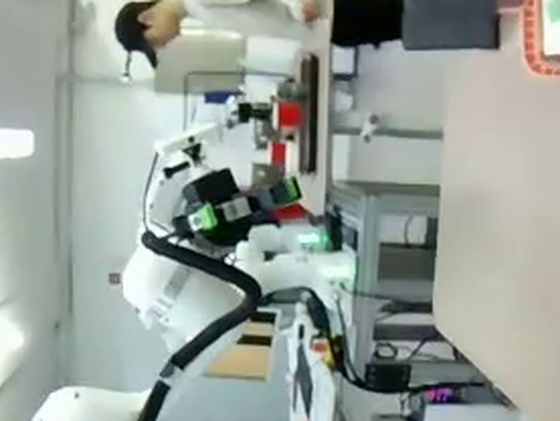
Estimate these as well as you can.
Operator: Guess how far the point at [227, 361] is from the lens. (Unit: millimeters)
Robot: 3302 mm.
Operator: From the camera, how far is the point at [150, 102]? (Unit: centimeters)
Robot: 603 cm.
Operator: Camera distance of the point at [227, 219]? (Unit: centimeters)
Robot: 83 cm.
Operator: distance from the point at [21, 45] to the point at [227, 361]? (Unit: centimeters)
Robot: 277 cm.
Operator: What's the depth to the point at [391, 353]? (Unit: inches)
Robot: 94 in.
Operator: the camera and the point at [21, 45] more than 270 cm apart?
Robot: Yes.
